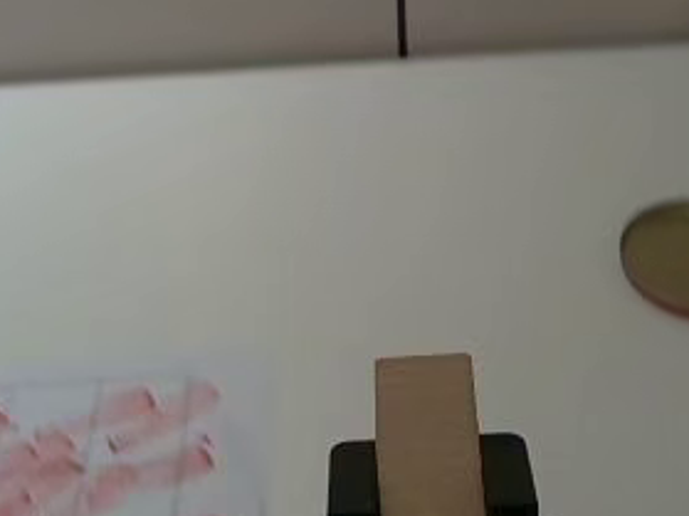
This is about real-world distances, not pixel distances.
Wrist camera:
The distance from pixel (453, 77) to pixel (682, 378) is 8.0 in.
Pixel (453, 77) appears at a camera distance of 19.4 in.
The distance between the lens and pixel (685, 65) is 19.3 in.
The actual distance between pixel (43, 482) and pixel (438, 295) is close to 6.5 in.
